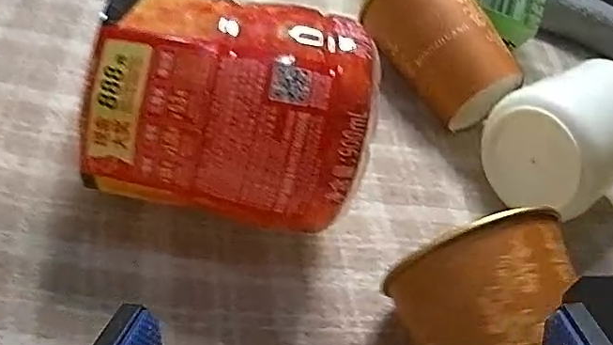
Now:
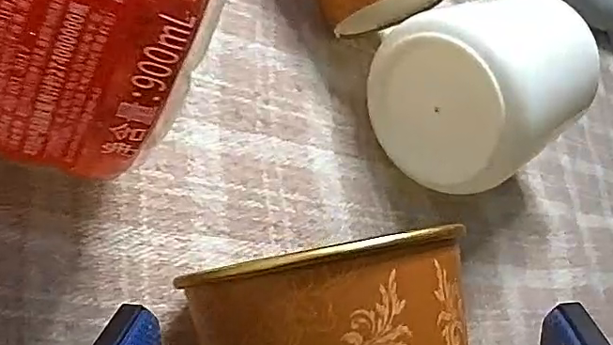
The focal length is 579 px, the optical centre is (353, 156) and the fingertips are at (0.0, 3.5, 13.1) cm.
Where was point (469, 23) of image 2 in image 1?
[542, 93]
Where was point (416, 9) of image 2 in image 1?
[502, 95]
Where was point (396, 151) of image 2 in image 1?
[510, 199]
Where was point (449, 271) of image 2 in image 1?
[553, 234]
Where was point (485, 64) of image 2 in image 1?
[559, 120]
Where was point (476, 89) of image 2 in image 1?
[557, 140]
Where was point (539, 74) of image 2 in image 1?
[595, 118]
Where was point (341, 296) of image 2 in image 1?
[487, 250]
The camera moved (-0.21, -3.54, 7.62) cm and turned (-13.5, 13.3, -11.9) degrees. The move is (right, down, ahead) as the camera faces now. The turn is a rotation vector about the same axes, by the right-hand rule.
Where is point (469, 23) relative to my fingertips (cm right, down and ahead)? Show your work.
In image 1: (542, 93)
Lens distortion: too large to triangulate
Depth ≈ 19.5 cm
Right of the camera ≈ 4.0 cm
Down from the camera ≈ -4.6 cm
Offset = (right, down, depth) - fingertips = (4.0, -4.6, 19.5) - (0.0, 3.5, 13.1) = (4.0, -8.1, 6.4) cm
Would closing now pinch that exact spot? no
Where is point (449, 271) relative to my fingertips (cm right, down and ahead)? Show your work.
In image 1: (553, 234)
Lens distortion: small
Without the rotation = (553, 234) rotated by (13.5, -13.3, 11.9) degrees = (405, 121)
Shift in y = 121 - 271 = -150 px
Pixels from centre = 121 - 156 = -35 px
Depth = (focal length × move down - pixels from centre × move ahead) / shift = (579 × (-3.54) - (-35) × 7.62) / (-150) = (-2049.66 - (-266.7)) / (-150) = -1782.96 / (-150) = 11.9 cm
Right of the camera = (x - centre x) × depth / focal length = (449 - 353) × 11.9 / 579 = 2.0 cm
Down from the camera = (y - centre y) × depth / focal length = (271 - 156) × 11.9 / 579 = 2.4 cm
Offset = (right, down, depth) - fingertips = (2.0, 2.4, 11.9) - (0.0, 3.5, 13.1) = (2.0, -1.1, -1.2) cm
Would closing now pinch that exact spot? maybe
